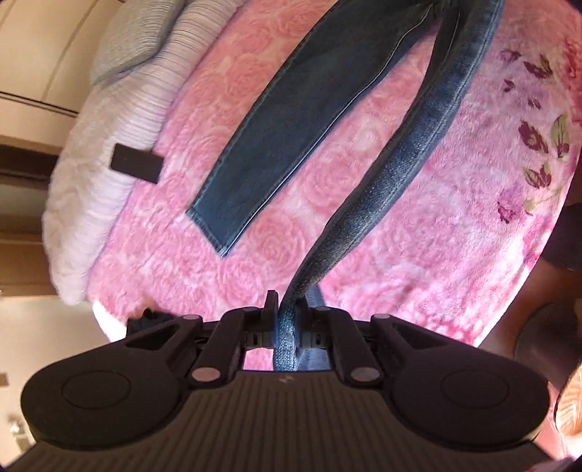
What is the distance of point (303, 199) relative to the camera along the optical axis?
1.331 ft

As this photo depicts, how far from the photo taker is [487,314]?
0.303 metres

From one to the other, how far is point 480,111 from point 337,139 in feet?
0.728

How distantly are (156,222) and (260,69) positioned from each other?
0.416 metres

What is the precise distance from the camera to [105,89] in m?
0.587

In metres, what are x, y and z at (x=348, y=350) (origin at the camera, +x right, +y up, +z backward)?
(0.017, -0.034, -0.073)

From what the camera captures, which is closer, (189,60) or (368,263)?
(368,263)

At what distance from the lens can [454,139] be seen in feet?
0.998

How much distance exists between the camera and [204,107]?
21.31 inches

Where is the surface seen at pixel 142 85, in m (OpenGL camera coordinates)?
(-0.393, 0.394, -0.559)

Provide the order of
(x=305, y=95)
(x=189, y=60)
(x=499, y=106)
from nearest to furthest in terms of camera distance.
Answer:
(x=499, y=106) < (x=305, y=95) < (x=189, y=60)

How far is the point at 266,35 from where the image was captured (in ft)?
1.545

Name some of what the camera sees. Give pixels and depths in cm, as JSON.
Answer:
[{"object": "white ribbed quilt", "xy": [108, 145], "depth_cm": 58.9}, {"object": "grey pillow", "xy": [134, 36], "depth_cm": 51.0}, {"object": "pink rose-patterned blanket", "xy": [418, 233], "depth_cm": 34.0}, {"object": "dark rectangular label", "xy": [136, 163], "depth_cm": 61.0}]

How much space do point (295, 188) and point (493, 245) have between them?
0.307 meters

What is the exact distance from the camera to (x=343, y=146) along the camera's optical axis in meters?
0.378

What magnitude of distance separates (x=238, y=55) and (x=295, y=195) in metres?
0.373

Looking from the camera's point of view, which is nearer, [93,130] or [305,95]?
[305,95]

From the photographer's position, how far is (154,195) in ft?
1.991
